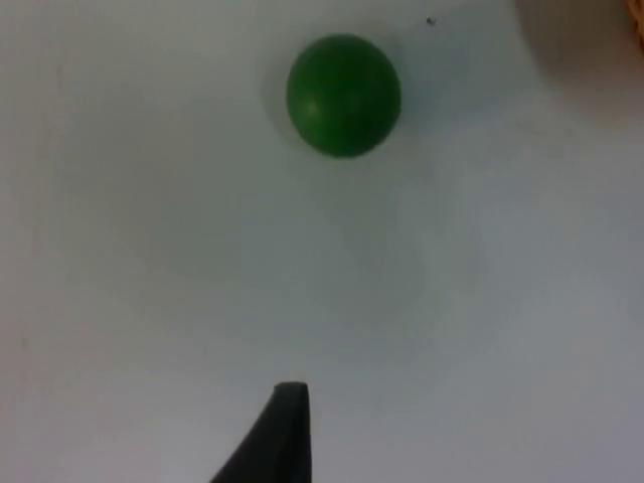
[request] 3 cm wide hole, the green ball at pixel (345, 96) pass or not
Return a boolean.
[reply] false
